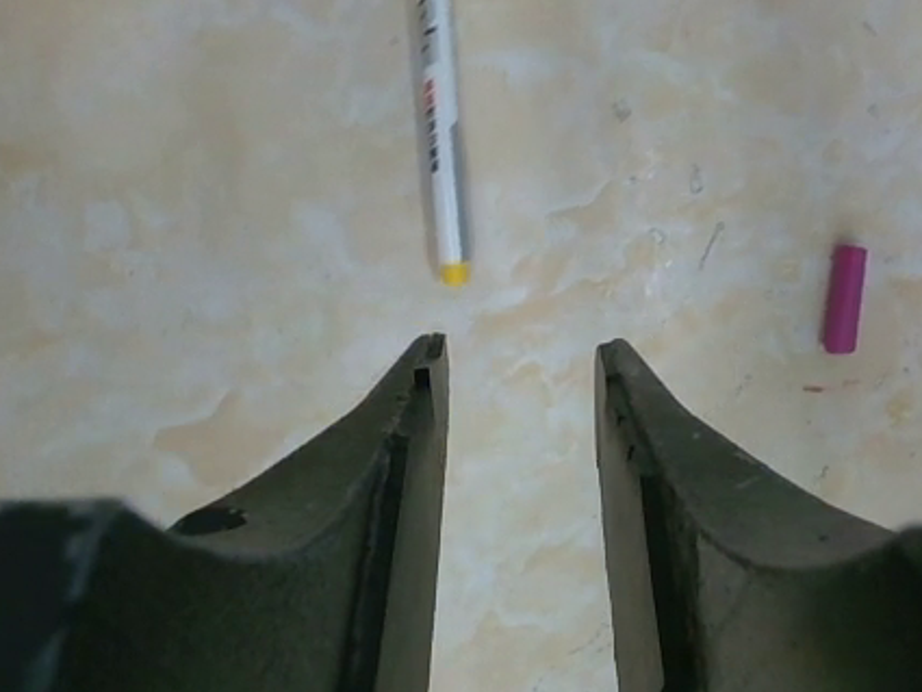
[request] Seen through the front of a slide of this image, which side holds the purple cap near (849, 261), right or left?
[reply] right
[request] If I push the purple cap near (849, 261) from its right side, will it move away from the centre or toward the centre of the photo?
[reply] toward the centre
